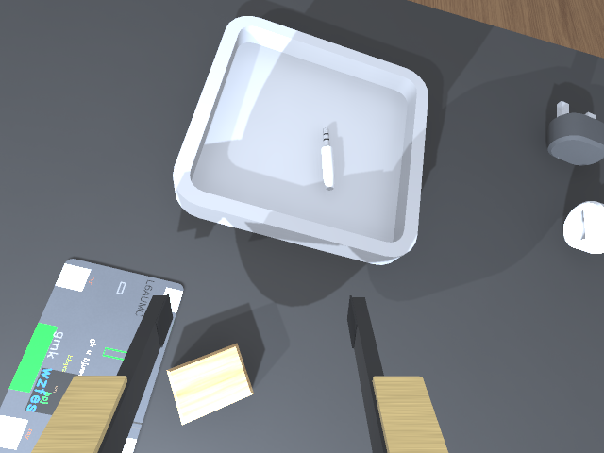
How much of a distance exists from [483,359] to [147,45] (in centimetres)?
25.9

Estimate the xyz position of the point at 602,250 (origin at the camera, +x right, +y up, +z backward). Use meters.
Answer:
(0.179, -0.014, -0.238)

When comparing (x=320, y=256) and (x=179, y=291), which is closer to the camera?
(x=179, y=291)

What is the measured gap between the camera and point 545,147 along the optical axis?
282mm

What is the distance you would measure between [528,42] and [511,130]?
0.096 metres

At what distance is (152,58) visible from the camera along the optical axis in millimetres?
233

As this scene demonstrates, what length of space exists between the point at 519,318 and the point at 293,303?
0.132m

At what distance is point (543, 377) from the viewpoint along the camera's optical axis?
0.715 feet

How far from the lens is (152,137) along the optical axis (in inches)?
8.46

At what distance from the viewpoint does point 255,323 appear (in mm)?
193

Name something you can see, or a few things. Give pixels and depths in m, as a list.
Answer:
- tray (282, 143): 0.229 m
- charger (576, 137): 0.259 m
- plug (327, 161): 0.224 m
- block (209, 383): 0.166 m
- card (80, 344): 0.172 m

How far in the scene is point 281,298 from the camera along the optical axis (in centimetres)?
20.0

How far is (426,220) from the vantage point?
0.237 meters

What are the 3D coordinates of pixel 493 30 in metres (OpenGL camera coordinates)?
(0.151, 0.155, -0.315)

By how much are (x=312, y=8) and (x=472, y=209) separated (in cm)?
17.5

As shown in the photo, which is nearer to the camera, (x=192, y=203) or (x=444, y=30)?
(x=192, y=203)

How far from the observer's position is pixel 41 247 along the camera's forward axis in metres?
0.182

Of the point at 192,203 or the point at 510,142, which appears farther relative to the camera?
the point at 510,142
